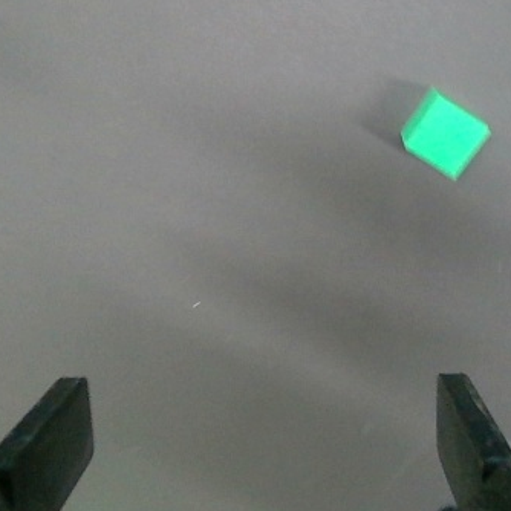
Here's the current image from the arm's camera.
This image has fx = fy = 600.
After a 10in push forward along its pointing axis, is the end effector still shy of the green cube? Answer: No.
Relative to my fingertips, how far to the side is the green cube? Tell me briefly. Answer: 3.6in to the right, roughly.
